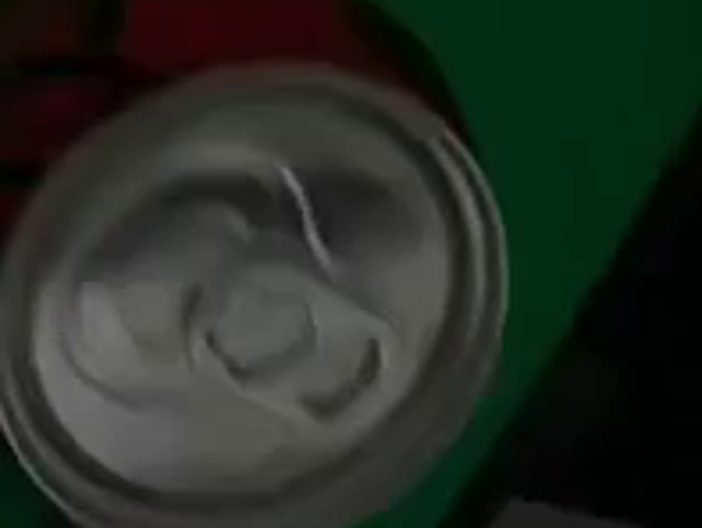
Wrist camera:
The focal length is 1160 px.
lens-to-point at (293, 144) distance:
4.4 inches
distance camera to the red soda can at pixel (215, 287):
4.5 inches
est. distance the red soda can at pixel (215, 287) to the point at (293, 144):
0.6 inches
est. distance the point at (311, 48) to the point at (443, 290):
1.1 inches
